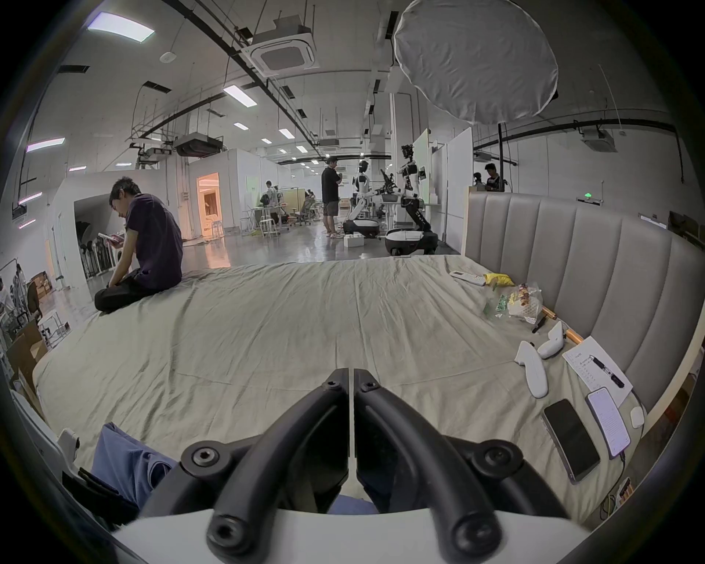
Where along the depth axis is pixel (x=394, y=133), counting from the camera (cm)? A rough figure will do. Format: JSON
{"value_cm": 490}

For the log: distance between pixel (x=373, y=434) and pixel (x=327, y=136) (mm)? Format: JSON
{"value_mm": 8229}

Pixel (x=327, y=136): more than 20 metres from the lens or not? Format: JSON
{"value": false}

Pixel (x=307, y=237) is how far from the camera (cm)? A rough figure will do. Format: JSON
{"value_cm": 460}

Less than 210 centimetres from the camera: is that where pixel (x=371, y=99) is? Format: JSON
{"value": false}

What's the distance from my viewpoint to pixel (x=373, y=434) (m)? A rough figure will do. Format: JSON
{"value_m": 0.07}

